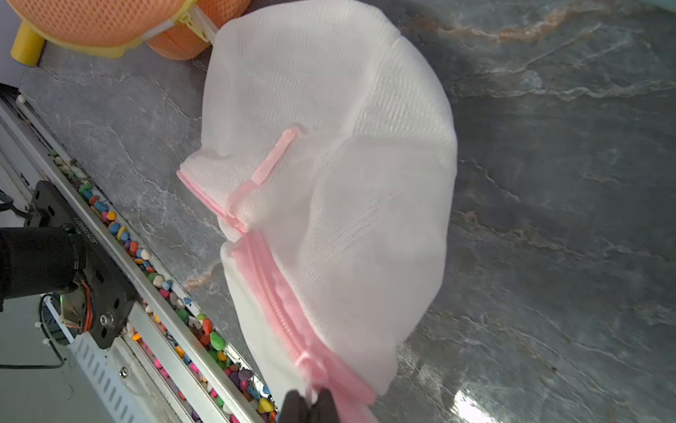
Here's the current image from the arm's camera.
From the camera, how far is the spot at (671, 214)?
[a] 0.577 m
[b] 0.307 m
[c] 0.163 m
c
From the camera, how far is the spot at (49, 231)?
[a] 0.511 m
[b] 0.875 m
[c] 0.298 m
c
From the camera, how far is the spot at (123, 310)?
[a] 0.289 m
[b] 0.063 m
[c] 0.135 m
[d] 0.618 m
a
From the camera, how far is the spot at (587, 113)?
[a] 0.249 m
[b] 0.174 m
b
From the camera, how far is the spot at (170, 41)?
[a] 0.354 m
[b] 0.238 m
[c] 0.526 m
b
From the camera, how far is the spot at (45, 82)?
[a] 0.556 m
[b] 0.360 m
b
